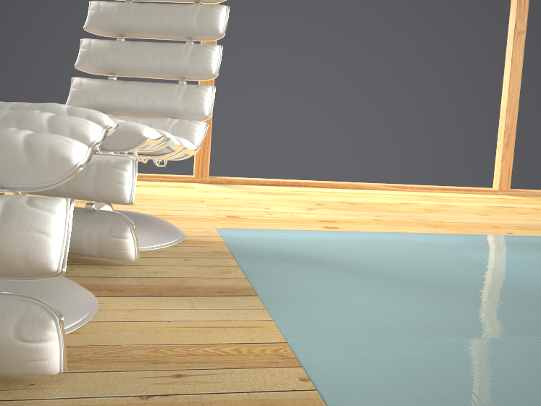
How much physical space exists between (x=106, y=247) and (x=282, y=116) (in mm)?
2067

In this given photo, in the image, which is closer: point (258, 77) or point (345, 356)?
point (345, 356)

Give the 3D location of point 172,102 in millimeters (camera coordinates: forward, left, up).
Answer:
(2243, 345, 355)

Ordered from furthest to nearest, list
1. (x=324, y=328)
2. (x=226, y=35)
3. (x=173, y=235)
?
(x=226, y=35) → (x=173, y=235) → (x=324, y=328)

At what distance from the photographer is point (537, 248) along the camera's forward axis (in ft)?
7.87

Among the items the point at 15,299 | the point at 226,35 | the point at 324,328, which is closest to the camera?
the point at 15,299

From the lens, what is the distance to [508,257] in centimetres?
222

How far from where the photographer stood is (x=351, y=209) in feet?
9.91

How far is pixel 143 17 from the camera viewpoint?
2.34 metres

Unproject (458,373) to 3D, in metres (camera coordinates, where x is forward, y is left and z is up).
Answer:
(1.20, -0.34, -0.31)

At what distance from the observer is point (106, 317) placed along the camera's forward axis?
137 centimetres

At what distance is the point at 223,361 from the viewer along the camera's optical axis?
1.18 meters

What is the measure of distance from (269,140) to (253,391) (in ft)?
8.73

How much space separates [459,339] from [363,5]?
2668 millimetres

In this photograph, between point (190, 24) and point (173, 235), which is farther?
point (190, 24)

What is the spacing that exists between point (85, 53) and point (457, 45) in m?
2.34

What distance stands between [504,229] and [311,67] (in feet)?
4.78

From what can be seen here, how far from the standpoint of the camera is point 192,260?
1.88m

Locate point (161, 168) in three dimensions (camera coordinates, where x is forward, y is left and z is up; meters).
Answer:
(3.54, 0.60, 0.19)

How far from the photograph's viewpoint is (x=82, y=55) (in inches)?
93.0

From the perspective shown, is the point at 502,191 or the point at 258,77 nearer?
the point at 258,77

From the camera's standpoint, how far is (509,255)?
7.35 ft

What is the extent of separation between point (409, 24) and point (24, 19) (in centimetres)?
214
